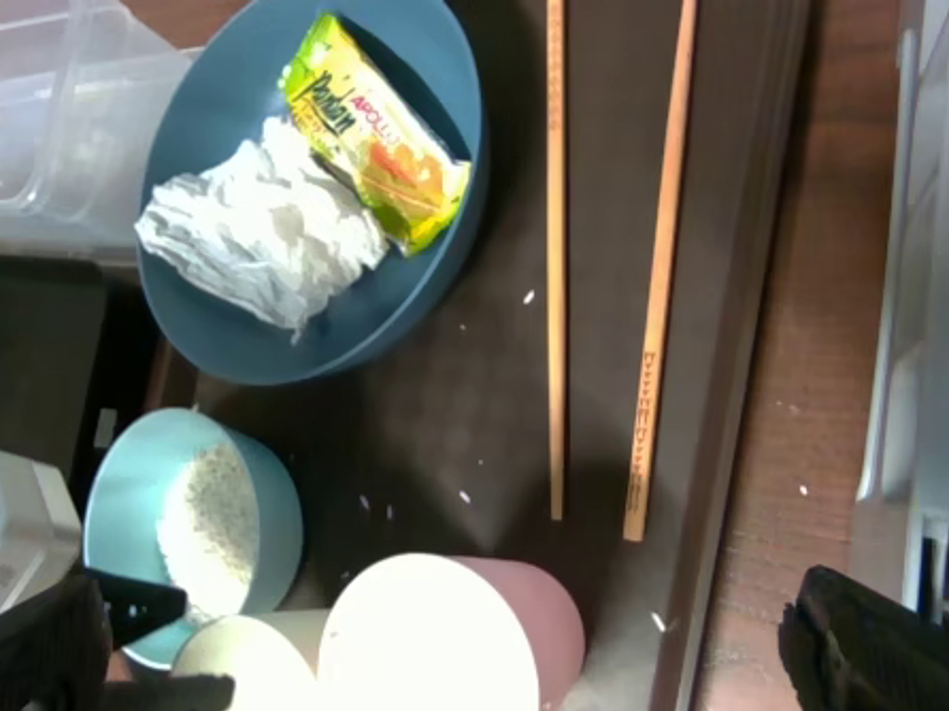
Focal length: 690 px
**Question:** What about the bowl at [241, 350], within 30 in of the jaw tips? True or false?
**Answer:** true

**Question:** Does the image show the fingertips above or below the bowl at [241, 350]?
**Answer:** below

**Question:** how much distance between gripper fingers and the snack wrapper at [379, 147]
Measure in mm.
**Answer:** 275 mm

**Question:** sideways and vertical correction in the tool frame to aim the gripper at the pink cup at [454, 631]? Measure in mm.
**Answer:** 5 mm to the right; 86 mm down

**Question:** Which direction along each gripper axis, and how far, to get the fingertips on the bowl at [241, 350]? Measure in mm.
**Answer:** 99 mm to the left; 58 mm down; 247 mm forward

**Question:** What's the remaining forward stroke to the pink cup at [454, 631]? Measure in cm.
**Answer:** 8.8 cm

